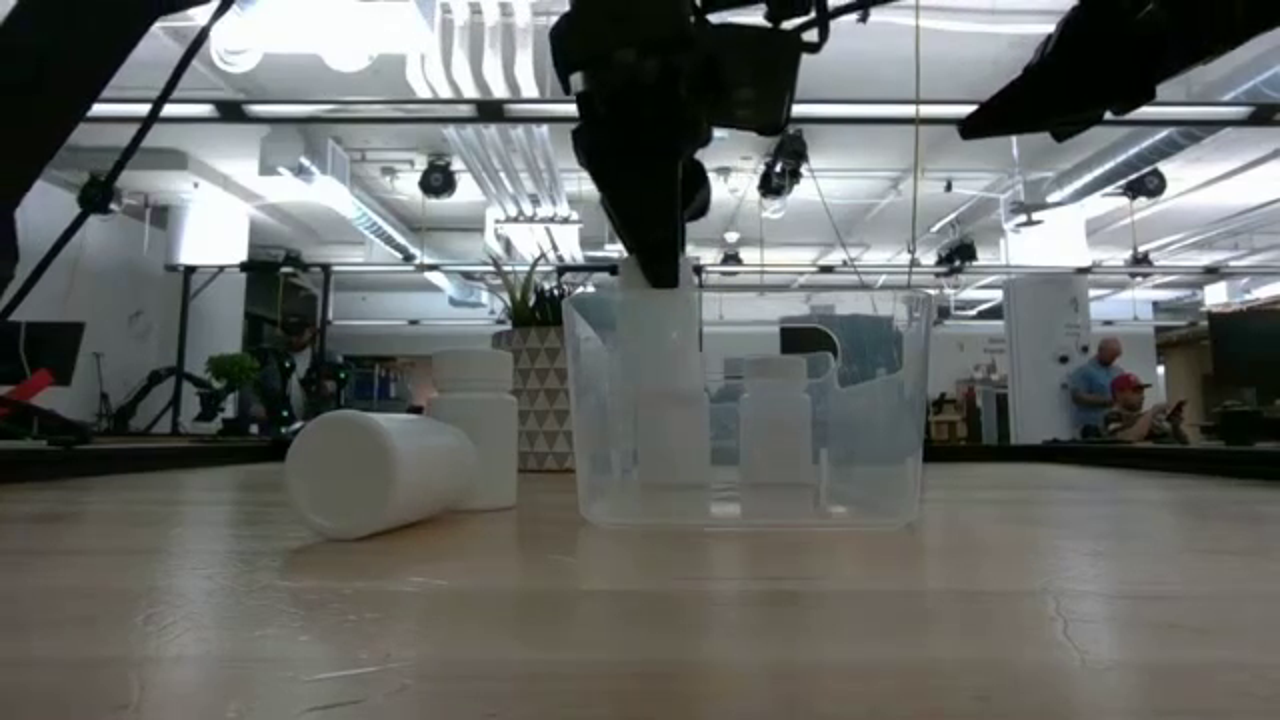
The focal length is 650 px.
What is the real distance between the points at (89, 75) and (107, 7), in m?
0.042
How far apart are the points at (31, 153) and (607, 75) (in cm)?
35.0
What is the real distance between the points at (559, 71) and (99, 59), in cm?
32.4
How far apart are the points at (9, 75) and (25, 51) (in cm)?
1.6
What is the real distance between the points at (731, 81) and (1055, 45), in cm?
19.9
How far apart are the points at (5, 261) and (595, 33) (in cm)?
39.7
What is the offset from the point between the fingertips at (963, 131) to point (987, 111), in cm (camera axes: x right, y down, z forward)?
0.8, -0.8, -1.3
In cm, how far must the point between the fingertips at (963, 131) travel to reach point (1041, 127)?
4.5
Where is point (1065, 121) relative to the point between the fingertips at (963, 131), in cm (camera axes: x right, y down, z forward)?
4.9, 0.2, -2.2
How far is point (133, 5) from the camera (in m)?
0.384
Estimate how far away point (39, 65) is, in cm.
36.3
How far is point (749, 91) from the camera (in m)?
0.326
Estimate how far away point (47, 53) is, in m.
0.363
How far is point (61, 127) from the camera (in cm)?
39.1
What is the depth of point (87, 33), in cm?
37.4
